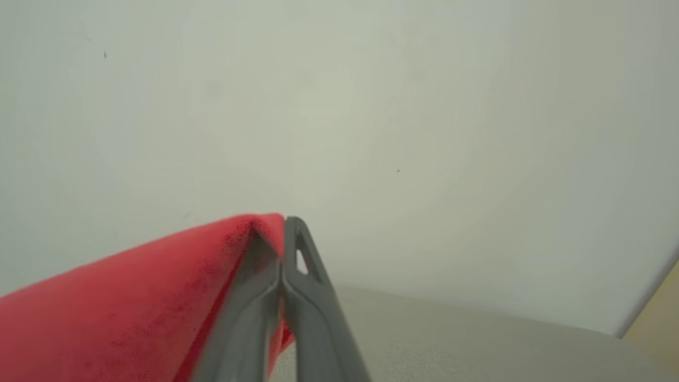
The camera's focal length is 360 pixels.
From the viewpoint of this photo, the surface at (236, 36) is 22.5 inches away.
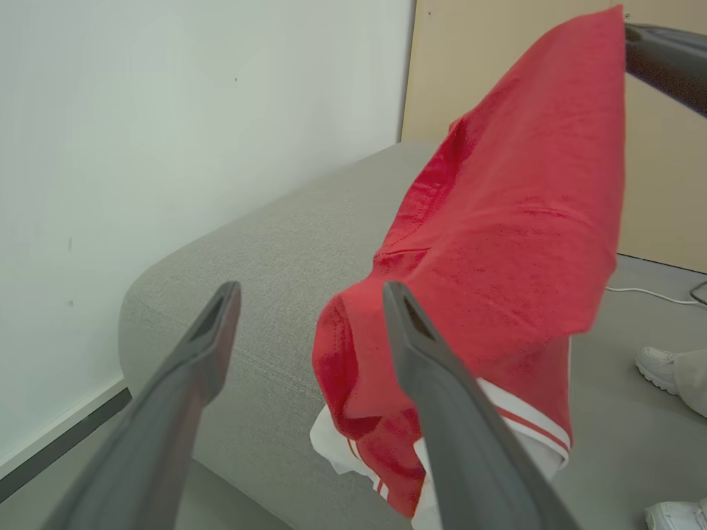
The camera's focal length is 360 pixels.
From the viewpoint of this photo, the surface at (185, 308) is 15.6 inches away.
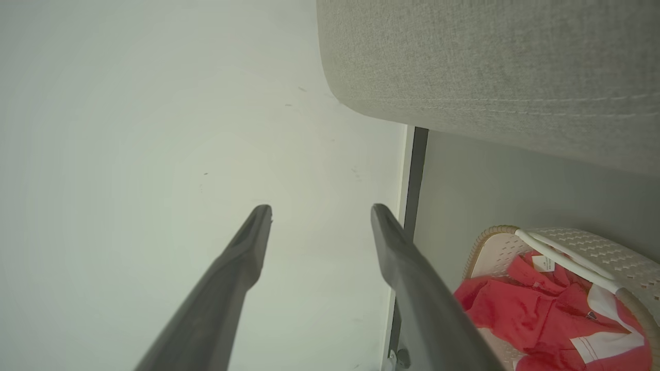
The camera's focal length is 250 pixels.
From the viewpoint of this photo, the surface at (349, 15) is 9.7 inches away.
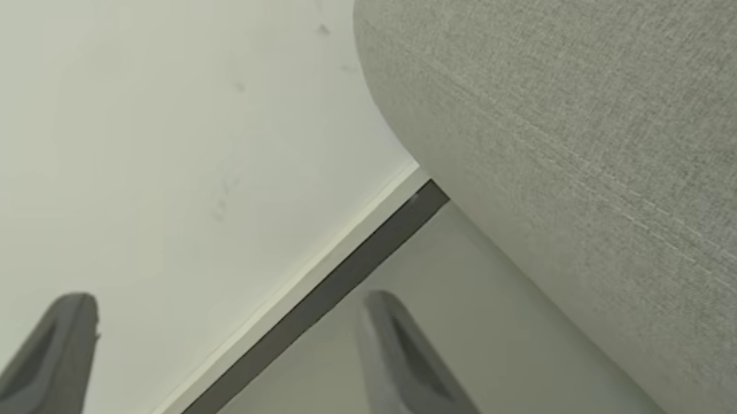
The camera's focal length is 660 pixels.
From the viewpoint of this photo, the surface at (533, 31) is 11.7 inches away.
